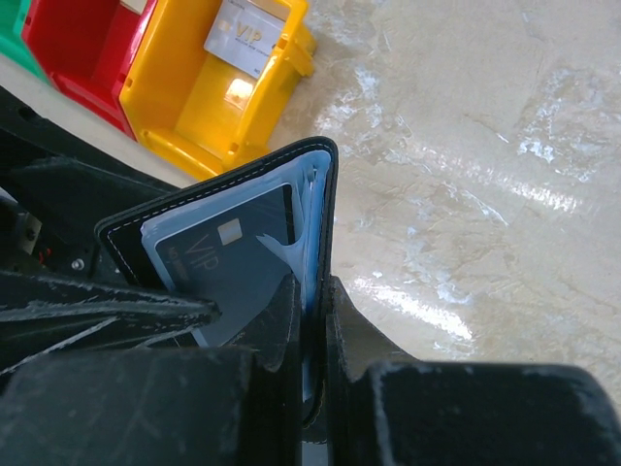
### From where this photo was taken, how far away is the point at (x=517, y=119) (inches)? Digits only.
12.8

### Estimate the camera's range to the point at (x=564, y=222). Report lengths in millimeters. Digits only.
326

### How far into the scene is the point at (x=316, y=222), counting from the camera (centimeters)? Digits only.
13.3

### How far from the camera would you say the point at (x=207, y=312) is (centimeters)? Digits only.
14.6

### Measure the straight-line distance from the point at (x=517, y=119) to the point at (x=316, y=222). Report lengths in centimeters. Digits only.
27.5

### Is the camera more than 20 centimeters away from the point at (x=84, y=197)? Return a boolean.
false

